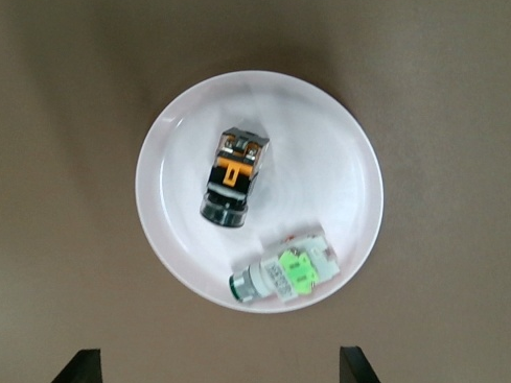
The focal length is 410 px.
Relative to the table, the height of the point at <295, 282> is 2.7 cm.
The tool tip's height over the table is 16.3 cm.
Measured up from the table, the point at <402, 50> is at 0.0 cm.
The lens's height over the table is 29.5 cm.
